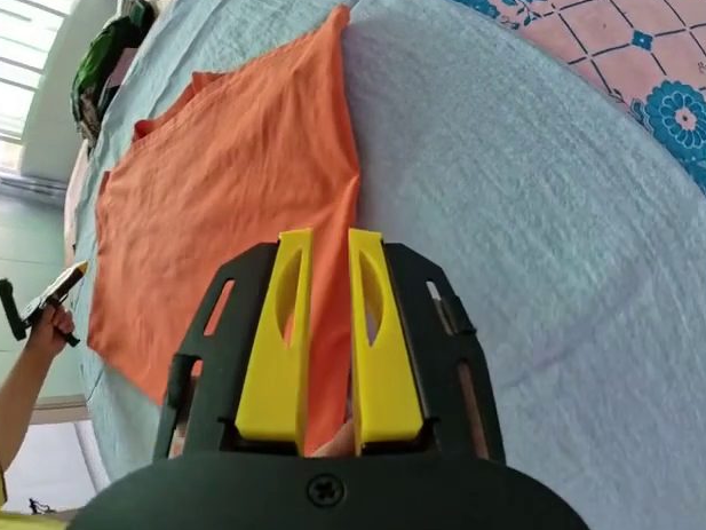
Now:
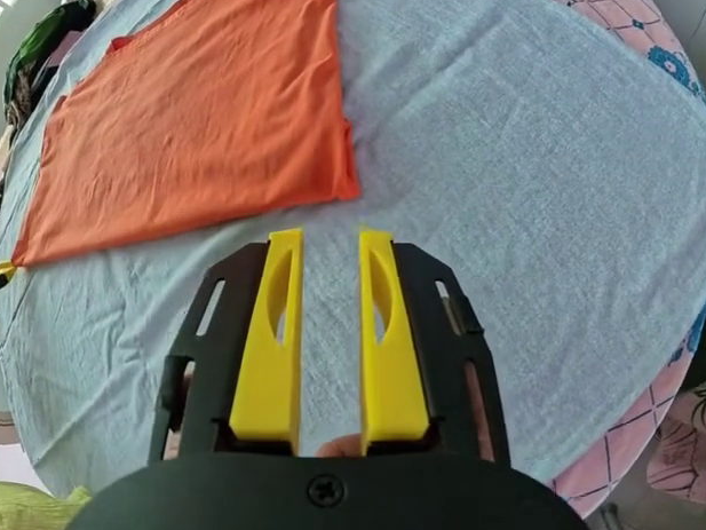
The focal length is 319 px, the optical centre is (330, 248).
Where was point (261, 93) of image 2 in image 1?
hidden
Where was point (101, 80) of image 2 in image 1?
[133, 172]
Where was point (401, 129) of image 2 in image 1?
hidden
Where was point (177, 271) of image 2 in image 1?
hidden
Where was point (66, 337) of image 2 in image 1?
[137, 438]
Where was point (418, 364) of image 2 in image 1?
on the gripper
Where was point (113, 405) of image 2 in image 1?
hidden
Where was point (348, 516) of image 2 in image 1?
on the gripper
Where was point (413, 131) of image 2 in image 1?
hidden
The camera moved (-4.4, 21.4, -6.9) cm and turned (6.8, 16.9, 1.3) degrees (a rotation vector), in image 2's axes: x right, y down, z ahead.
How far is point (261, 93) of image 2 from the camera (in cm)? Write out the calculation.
Same point in image 1: hidden, so can't triangulate
Estimated depth ≈ 25.0 cm
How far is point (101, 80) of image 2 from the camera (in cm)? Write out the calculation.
Same point in image 1: (133, 172)
Lens distortion: too large to triangulate
Estimated depth ≈ 39.6 cm
